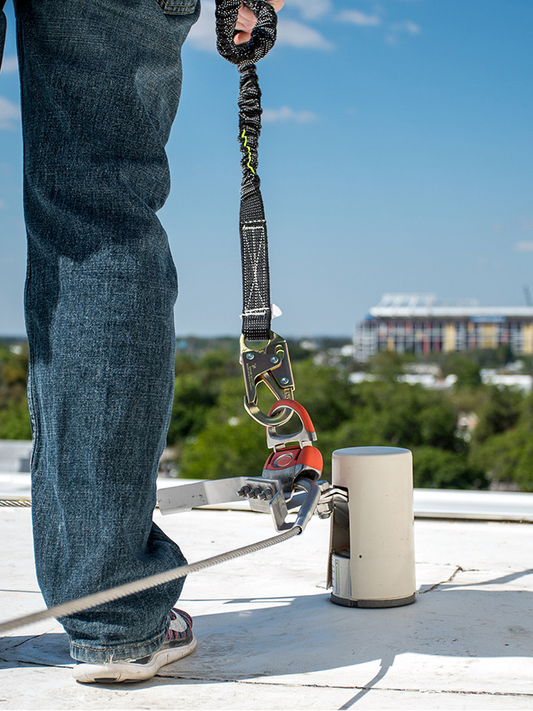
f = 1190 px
### Work out how far the white sneaker near (145,664) is from the beige cylindrical post near (374,528). Give it in metres. Use a full sentence.
The Euclidean distance from the white sneaker near (145,664) to the beige cylindrical post near (374,528) measures 0.41 m.

### At what distance from the camera does the beige cylindrical post appear? Give it in metres. Use a full sentence.
The camera sees the beige cylindrical post at a depth of 1.62 m.

### Measure the carabiner near (269,374) to the elastic lanyard webbing near (253,213), straight line. Give it in metres. Use a full sentence.
The carabiner near (269,374) and the elastic lanyard webbing near (253,213) sit about 0.20 m from each other.

### How far off is the elastic lanyard webbing from whoever took this picture? Give it in metres. Use a full sentence.
In camera coordinates, the elastic lanyard webbing has a depth of 1.49 m.

